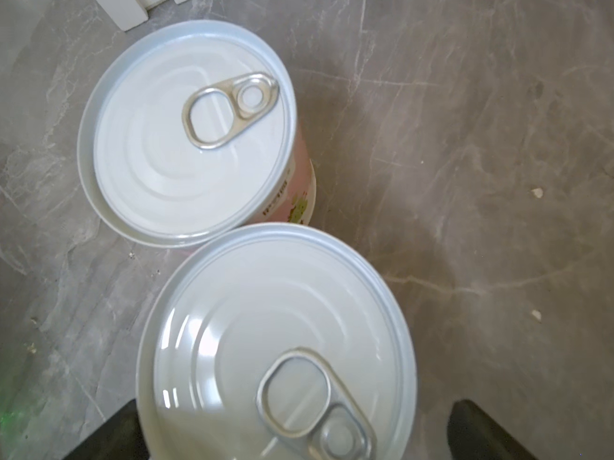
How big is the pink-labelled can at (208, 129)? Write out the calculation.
Real size ~ 7.5 cm
Opposite edges: (78, 156), (297, 112)
Size in the image = sqrt((297 - 78)**2 + (156 - 112)**2) = 223 px
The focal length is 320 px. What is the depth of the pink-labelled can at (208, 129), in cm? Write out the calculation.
Distance from the camera = focal length * real size / size in the image = 320 * 7.5 / 223 = 10.8 cm
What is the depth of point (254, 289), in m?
0.09
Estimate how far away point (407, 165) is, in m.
0.15
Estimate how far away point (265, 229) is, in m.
0.09
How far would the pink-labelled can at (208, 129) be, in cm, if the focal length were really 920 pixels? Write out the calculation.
Distance from the camera = focal length * real size / size in the image = 920 * 7.5 / 223 = 30.9 cm
